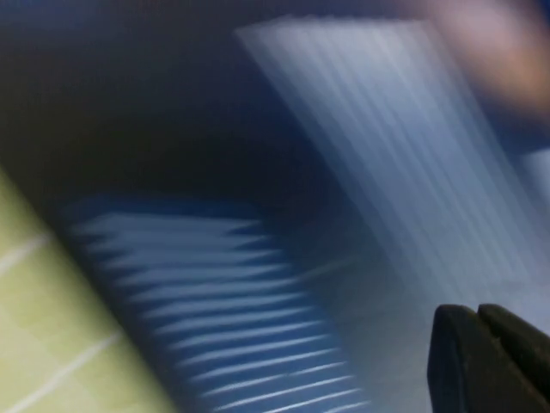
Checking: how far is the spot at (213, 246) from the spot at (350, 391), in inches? 3.3 inches.
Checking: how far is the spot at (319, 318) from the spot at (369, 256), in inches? 1.3 inches.
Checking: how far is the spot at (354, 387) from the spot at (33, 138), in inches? 6.1 inches.
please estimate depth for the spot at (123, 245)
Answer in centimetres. 18.8 centimetres.
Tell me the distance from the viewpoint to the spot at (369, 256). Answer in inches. 8.2 inches.
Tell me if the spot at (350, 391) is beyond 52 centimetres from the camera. Nope.
